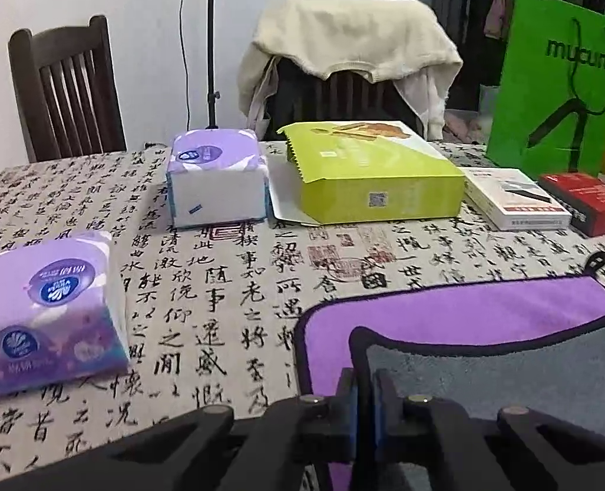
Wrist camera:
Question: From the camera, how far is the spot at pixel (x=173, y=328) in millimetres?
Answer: 317

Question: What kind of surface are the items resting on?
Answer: A table covered with a calligraphy-print cloth

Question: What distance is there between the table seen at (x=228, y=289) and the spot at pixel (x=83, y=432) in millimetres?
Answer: 167

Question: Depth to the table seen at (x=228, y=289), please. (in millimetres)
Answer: 357

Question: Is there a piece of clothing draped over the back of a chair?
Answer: Yes, a cream-coloured garment is draped over a chair back.

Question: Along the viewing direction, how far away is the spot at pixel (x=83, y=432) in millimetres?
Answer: 232

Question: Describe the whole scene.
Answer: A table with a calligraphy-print covering holds two purple tissue packs, a yellow-green box, some smaller boxes and a bright green bag. In front are a purple piece and a grey piece with black edging, with black gripper parts at the bottom edge. Behind the table are dark wooden chairs, one with a cream garment over it, and a pale wall.

